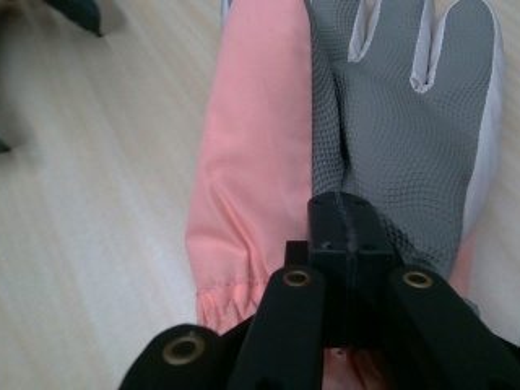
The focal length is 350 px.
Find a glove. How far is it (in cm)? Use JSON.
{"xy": [407, 83], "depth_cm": 14.2}
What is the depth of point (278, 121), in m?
0.120
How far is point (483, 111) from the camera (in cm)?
12.4
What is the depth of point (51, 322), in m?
0.141
